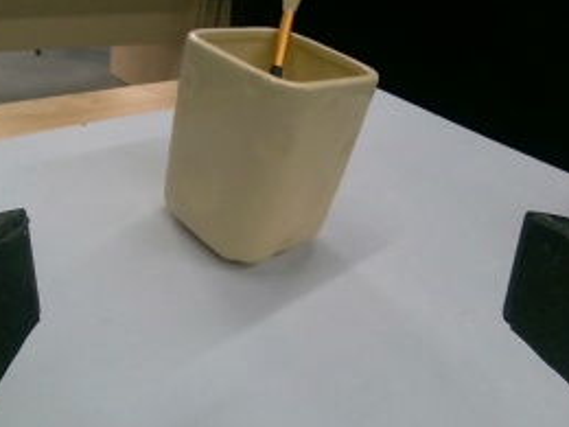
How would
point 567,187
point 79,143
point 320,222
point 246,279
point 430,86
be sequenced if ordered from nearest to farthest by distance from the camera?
1. point 246,279
2. point 320,222
3. point 79,143
4. point 567,187
5. point 430,86

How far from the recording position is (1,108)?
40.0 centimetres

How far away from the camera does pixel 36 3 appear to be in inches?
55.29

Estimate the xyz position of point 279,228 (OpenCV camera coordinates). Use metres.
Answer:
(-0.004, 0.008, 0.262)

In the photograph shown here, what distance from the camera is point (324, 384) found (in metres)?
0.22

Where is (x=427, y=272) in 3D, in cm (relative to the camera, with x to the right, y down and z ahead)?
(9.1, 3.8, 32.2)

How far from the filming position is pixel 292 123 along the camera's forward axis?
0.22 metres

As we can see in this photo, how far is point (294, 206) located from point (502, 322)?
0.476 ft

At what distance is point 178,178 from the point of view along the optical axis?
10.71 inches

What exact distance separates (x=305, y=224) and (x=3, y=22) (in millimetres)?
1503

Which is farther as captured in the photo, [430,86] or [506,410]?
[430,86]

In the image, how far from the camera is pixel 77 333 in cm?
20.7

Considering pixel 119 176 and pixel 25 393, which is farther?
pixel 119 176

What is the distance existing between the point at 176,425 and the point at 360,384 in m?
0.09

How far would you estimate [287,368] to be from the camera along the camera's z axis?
0.739 ft

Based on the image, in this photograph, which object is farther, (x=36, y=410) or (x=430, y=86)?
(x=430, y=86)

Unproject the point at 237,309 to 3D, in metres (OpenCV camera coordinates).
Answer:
(-0.025, 0.051, 0.248)

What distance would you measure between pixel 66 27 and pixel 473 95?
126.6 centimetres

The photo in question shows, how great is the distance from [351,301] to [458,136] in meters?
0.34

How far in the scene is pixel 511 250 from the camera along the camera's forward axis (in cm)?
37.2

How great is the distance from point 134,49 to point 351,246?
214.7 centimetres

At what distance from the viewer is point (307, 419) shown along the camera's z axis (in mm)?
205

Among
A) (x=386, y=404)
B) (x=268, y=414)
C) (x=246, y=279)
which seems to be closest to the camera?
(x=268, y=414)
